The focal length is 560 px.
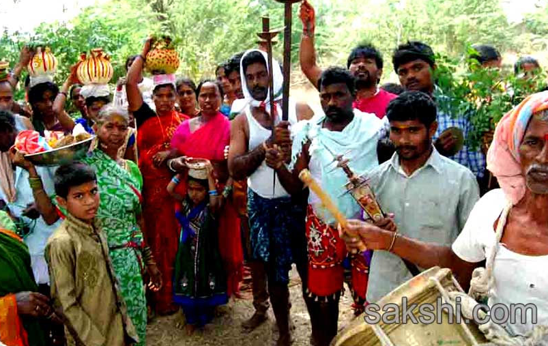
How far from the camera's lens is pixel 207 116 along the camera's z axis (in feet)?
15.4

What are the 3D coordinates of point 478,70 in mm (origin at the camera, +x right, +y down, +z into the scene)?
(1052, -528, 2904)

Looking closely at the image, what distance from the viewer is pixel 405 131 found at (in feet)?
8.91

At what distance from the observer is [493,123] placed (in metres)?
2.86

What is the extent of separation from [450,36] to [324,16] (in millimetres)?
5232

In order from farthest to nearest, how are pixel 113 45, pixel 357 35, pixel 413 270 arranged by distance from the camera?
pixel 357 35 → pixel 113 45 → pixel 413 270

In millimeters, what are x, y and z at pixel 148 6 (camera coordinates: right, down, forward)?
(-2851, -3781, 12670)

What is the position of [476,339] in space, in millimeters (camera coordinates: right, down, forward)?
(651, 537, 1822)

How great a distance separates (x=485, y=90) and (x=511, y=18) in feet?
54.9

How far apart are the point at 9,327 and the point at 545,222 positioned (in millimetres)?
2437

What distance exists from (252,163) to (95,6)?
10.8 meters

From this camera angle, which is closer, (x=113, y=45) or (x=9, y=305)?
(x=9, y=305)

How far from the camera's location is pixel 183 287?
440 centimetres

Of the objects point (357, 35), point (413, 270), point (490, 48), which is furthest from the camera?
point (357, 35)

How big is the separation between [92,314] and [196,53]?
34.2 feet

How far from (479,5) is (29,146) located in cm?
1571

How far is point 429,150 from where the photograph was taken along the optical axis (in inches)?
109

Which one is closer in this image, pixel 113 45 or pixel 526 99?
pixel 526 99

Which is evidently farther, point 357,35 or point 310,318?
point 357,35

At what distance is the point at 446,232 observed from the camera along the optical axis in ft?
8.87

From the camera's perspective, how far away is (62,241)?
116 inches

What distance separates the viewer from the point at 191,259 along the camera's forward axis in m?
4.38

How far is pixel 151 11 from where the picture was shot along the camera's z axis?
12719mm
